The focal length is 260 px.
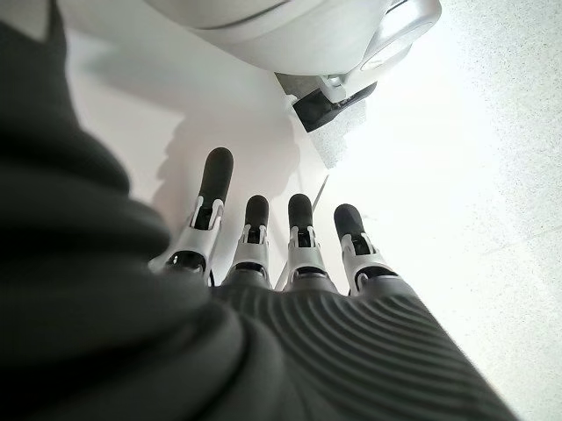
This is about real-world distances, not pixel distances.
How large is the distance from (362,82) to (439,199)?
28.9cm

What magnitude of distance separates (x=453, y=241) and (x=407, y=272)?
113mm

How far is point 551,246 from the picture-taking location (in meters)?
0.479

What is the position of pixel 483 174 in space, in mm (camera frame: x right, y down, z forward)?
(429, -75, 497)

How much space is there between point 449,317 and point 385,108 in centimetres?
48.3

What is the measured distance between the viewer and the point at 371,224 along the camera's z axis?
60.2 centimetres

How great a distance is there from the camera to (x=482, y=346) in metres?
0.575

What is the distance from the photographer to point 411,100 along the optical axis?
1.664 feet

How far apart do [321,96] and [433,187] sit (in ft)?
0.969

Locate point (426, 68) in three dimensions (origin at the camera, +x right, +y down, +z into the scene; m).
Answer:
(0.310, -0.269, 0.482)

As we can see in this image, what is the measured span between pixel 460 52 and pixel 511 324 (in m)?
0.558

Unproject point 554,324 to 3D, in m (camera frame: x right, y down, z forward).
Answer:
(0.602, 0.229, 0.509)

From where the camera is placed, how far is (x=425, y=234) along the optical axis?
22.22 inches

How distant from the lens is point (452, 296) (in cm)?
57.3

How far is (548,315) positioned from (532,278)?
89mm

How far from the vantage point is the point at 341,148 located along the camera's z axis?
0.580m

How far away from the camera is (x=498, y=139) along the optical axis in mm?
472

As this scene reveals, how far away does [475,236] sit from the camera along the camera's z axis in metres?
0.529
